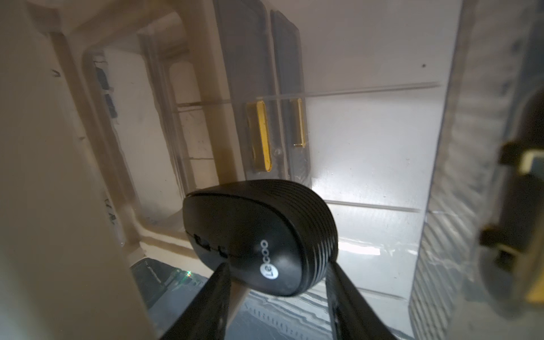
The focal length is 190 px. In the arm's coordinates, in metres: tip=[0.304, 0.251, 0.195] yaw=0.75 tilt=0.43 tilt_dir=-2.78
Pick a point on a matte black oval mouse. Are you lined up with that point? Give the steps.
Matte black oval mouse: at (258, 232)
Spot straight below the gripper: (281, 263)
Error right in the image: about -0.015 m
Error up in the image: about 0.011 m
Image right, in the arm's axes = (cos(yaw), sin(yaw)) = (cos(0.75), sin(0.75)) = (0.732, 0.682)
Image up, in the arm's axes = (-sin(yaw), cos(yaw)) = (-0.682, 0.732)
Move = error right * image right + error up * image up = -0.015 * (0.732, 0.682) + 0.011 * (-0.682, 0.732) = (-0.018, -0.002) m
Target = tip + move = (0.304, 0.251) + (-0.018, -0.002) = (0.286, 0.249) m
Length of the move = sqrt((-0.018)^2 + (-0.002)^2) = 0.018 m
Lined up (within 0.02 m)? 0.018 < 0.02, so yes
